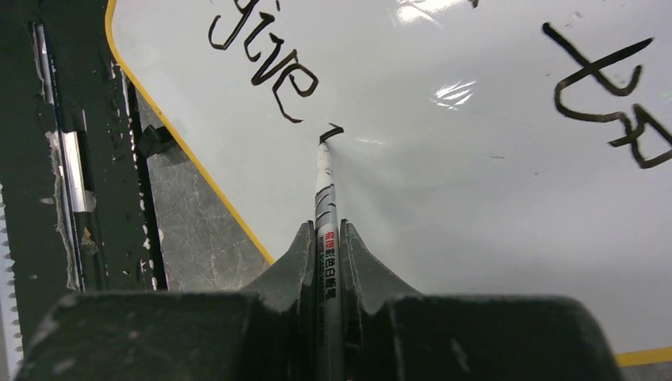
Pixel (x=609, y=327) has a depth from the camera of 5.9 inches.
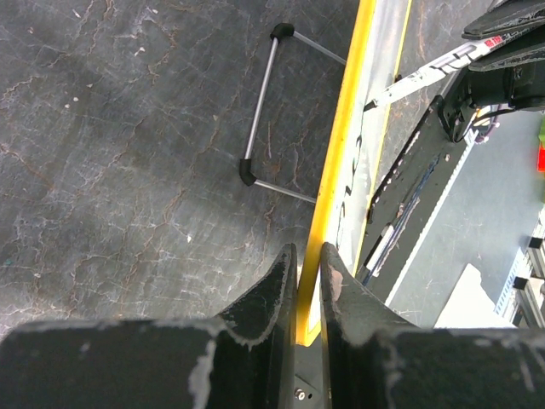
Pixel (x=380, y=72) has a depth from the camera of 7.7 inches.
